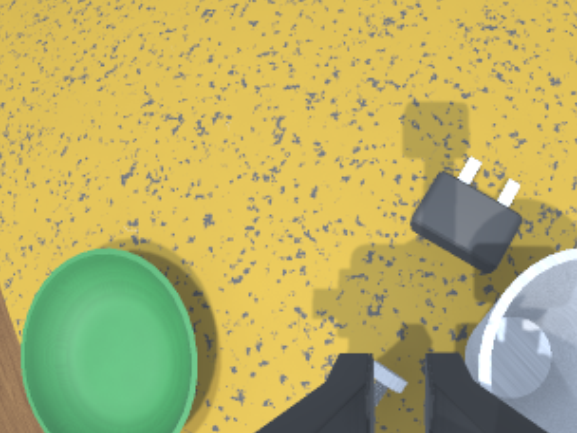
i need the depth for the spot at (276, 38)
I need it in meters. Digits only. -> 0.289
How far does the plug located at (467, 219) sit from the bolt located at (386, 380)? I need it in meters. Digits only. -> 0.082
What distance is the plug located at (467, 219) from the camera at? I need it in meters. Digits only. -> 0.214
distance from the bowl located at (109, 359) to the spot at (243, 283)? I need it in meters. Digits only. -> 0.089
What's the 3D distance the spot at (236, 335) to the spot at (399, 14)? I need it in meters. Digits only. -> 0.203
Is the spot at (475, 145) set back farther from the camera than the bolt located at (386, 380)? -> yes
